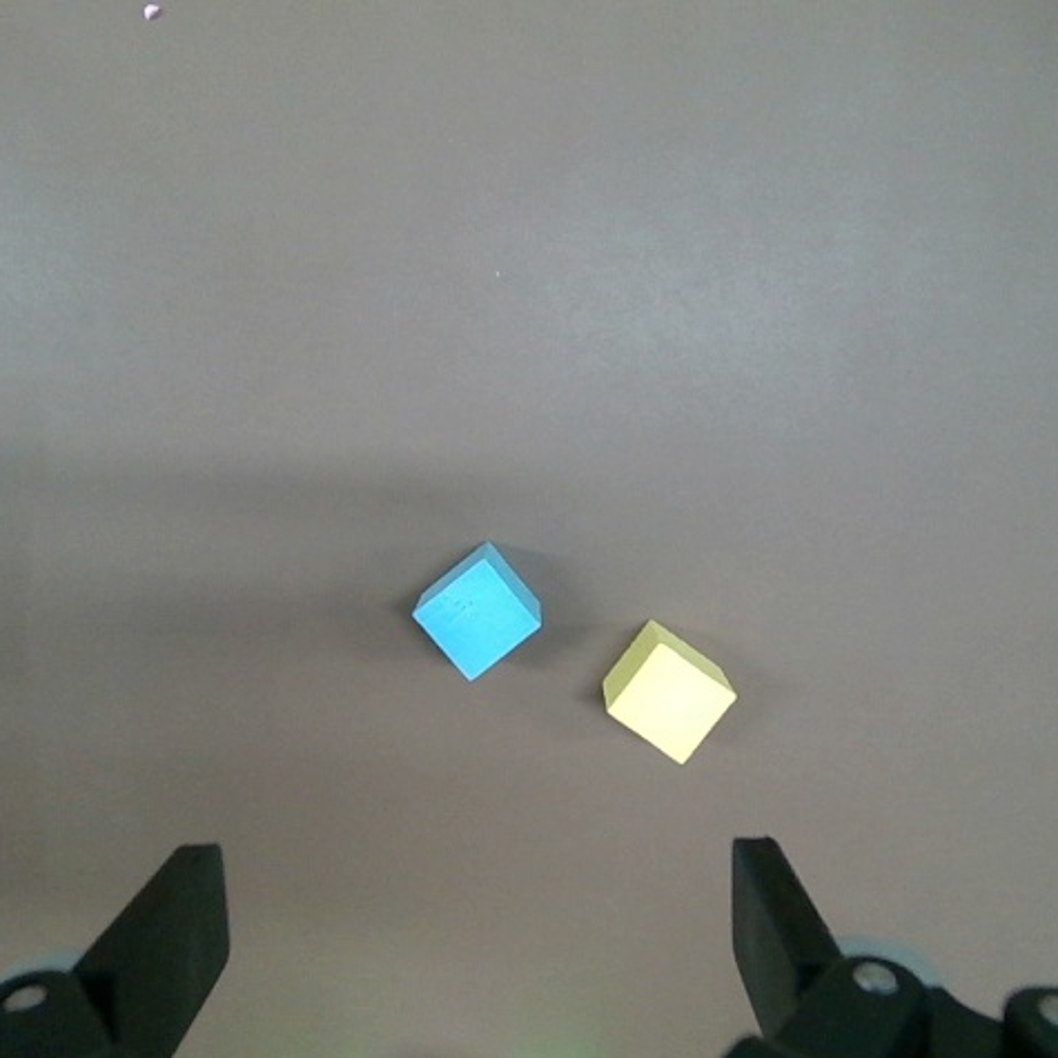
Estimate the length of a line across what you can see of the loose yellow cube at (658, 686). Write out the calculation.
Actual span: about 8.0 cm
Opposite edges: (618, 657), (713, 727)
Apparent span = sqrt((713 - 618)^2 + (727 - 657)^2) = 118 px
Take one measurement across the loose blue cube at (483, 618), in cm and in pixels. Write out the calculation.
Actual span: about 6.5 cm
Opposite edges: (447, 574), (510, 651)
Apparent span = sqrt((510 - 447)^2 + (651 - 574)^2) = 99 px
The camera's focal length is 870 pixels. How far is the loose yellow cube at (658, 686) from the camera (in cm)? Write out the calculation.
Depth = focal length * actual span / apparent span = 870 * 8.0 / 118 = 59.0 cm
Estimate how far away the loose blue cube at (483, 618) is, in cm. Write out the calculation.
Depth = focal length * actual span / apparent span = 870 * 6.5 / 99 = 57.1 cm
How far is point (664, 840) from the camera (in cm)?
64.6
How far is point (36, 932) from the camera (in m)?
0.667
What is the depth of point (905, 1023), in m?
0.096
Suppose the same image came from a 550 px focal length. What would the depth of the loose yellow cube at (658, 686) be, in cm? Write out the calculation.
Depth = focal length * actual span / apparent span = 550 * 8.0 / 118 = 37.3 cm
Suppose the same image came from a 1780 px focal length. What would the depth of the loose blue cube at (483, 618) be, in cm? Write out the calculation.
Depth = focal length * actual span / apparent span = 1780 * 6.5 / 99 = 116.9 cm
